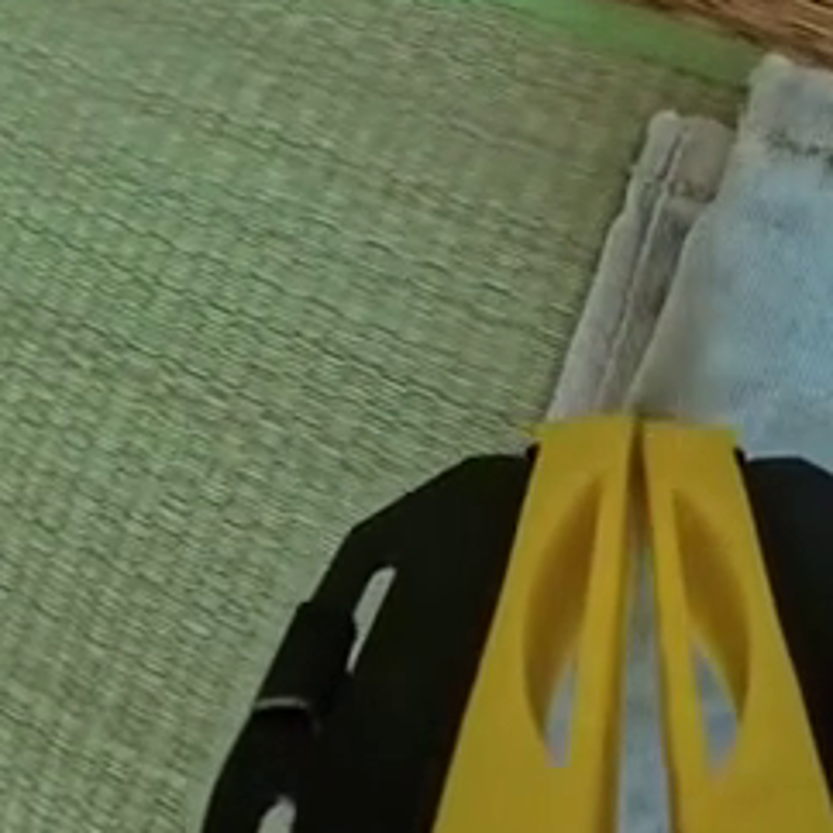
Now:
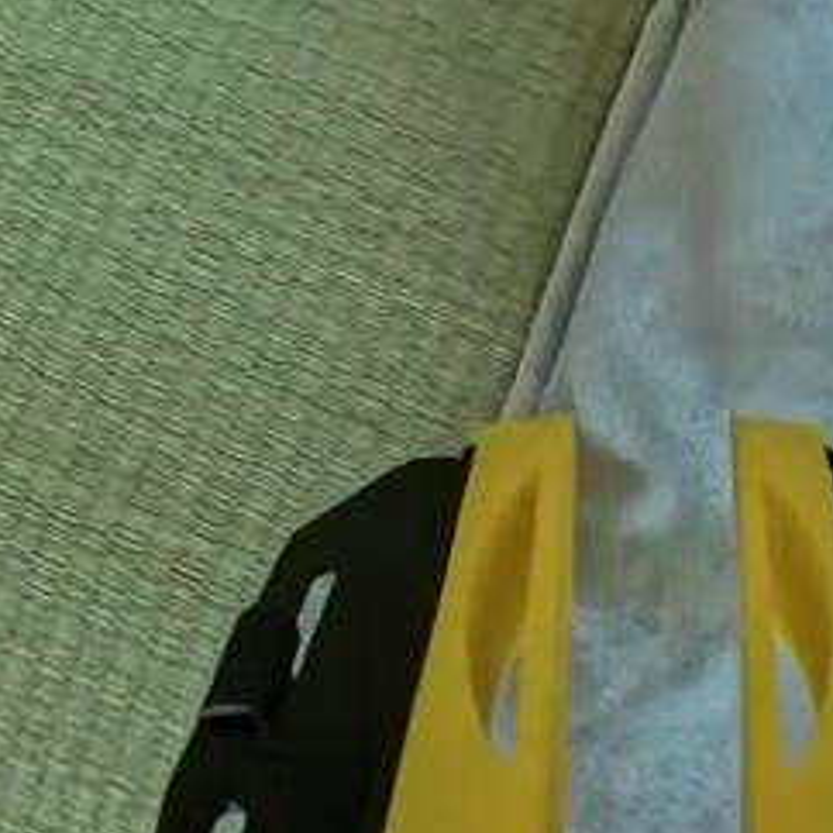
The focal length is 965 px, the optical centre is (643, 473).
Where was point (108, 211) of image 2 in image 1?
[88, 452]
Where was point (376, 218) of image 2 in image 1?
[330, 462]
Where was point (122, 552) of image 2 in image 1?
[110, 779]
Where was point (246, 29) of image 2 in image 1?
[207, 262]
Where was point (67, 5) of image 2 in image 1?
[47, 239]
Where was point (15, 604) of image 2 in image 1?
[24, 814]
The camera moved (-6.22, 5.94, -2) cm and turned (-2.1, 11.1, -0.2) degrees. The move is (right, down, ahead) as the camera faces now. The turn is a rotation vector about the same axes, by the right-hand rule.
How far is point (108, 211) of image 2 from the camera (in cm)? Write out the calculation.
Same point in image 1: (88, 452)
Lens distortion: too large to triangulate
Depth ≈ 24.6 cm
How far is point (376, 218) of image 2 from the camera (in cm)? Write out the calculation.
Same point in image 1: (330, 462)
Lens distortion: too large to triangulate
Depth ≈ 26.2 cm
